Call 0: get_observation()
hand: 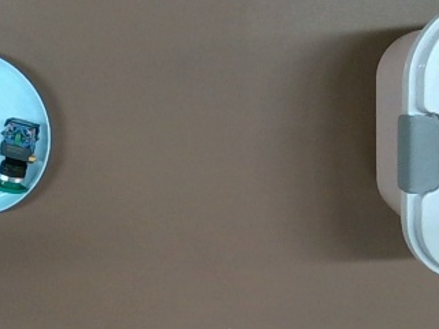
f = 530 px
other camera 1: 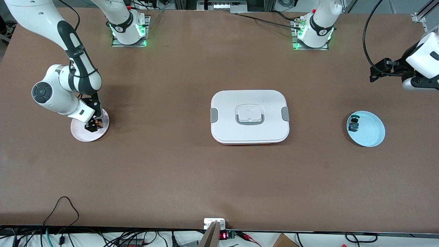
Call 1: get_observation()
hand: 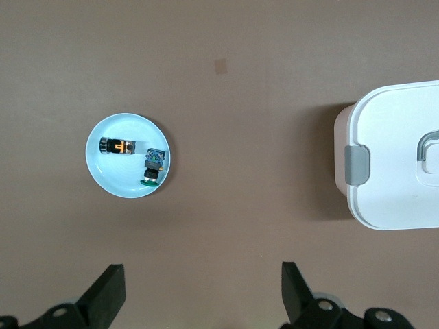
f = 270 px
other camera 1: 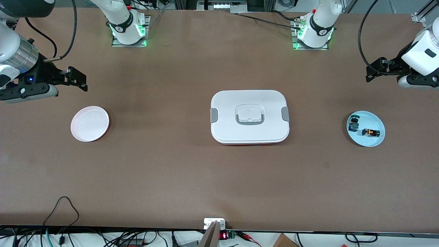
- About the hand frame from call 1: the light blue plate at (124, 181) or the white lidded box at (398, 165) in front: the white lidded box
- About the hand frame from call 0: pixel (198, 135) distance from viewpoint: 585mm
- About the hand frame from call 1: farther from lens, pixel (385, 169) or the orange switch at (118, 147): the orange switch at (118, 147)
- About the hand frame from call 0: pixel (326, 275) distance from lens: 632mm
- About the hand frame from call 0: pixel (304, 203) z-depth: 612mm
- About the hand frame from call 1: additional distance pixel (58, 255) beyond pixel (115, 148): 87mm
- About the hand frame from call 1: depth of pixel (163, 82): 557mm
